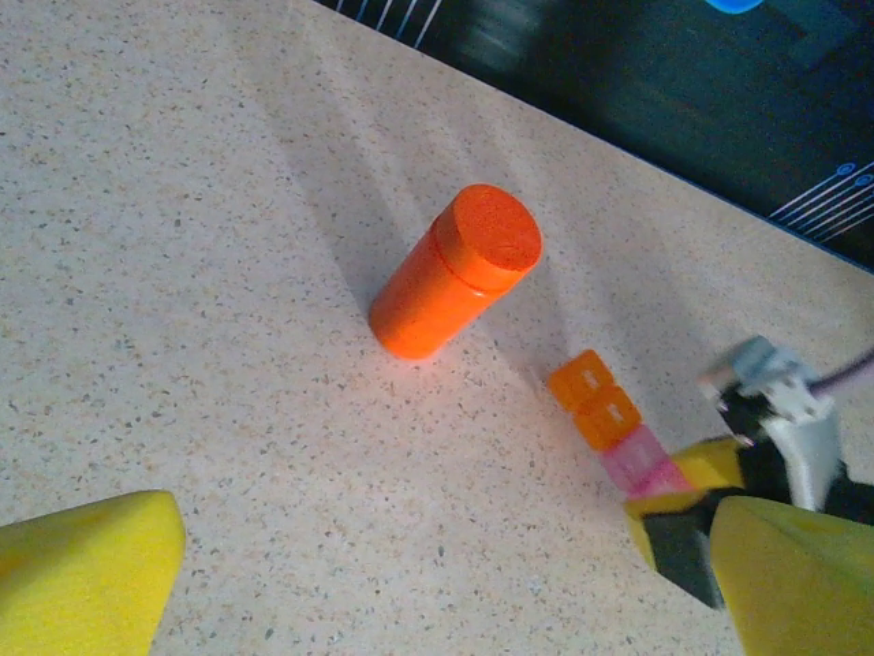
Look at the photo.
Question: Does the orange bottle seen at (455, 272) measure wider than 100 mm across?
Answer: No.

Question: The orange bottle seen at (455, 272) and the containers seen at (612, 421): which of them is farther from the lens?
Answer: The containers.

